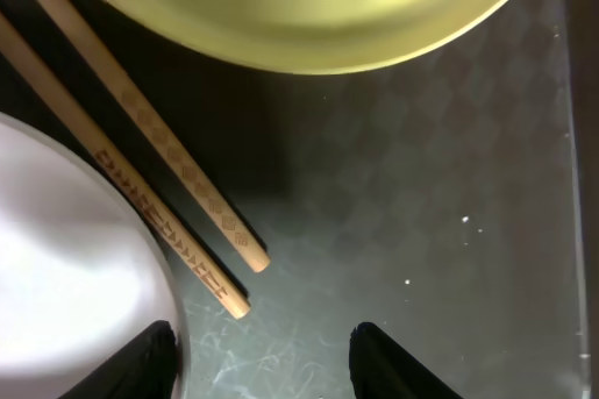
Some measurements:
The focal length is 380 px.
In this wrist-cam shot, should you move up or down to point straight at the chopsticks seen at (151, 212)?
up
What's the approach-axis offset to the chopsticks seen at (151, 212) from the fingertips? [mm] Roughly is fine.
39
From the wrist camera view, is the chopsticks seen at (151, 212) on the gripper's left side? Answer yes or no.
yes
